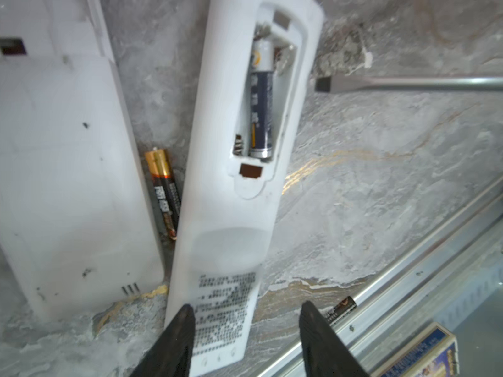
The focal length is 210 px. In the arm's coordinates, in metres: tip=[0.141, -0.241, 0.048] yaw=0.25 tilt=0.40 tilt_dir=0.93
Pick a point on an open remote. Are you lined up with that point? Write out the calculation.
Open remote: at (228, 228)
Spot straight below the gripper: (235, 295)
Offset right in the image ≈ -0.004 m
Offset up in the image ≈ 0.035 m
Image right, in the arm's axes = (cos(yaw), sin(yaw)) = (cos(0.25), sin(0.25)) = (0.969, 0.247)
Image up, in the arm's axes = (-sin(yaw), cos(yaw)) = (-0.247, 0.969)
Move = offset right * image right + offset up * image up = -0.004 * (0.969, 0.247) + 0.035 * (-0.247, 0.969) = (-0.013, 0.033) m
New position = tip + move = (0.141, -0.241) + (-0.013, 0.033) = (0.128, -0.208) m
Distance to move = sqrt((-0.013)^2 + 0.033^2) = 0.035 m
Lined up (within 0.02 m)? 0.035 >= 0.02, so no
